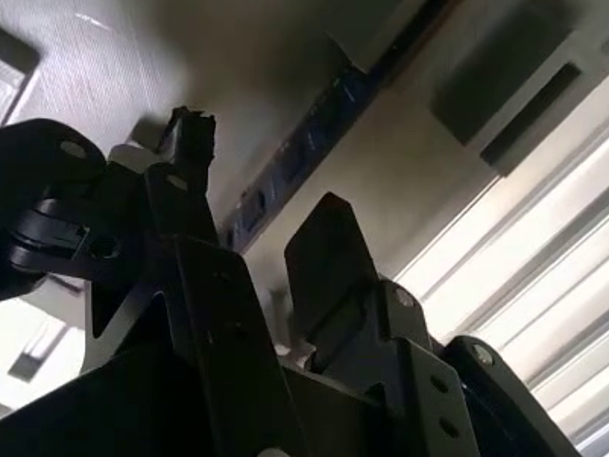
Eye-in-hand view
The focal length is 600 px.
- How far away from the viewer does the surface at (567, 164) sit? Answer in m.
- Maybe 0.190 metres.
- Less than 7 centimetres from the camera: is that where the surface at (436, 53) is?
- no
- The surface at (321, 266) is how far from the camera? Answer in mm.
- Somewhere near 138 millimetres.
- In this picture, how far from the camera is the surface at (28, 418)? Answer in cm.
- Around 6.2 centimetres.
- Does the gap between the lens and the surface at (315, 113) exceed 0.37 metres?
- no
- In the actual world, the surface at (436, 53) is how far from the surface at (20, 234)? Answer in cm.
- About 9.5 centimetres.
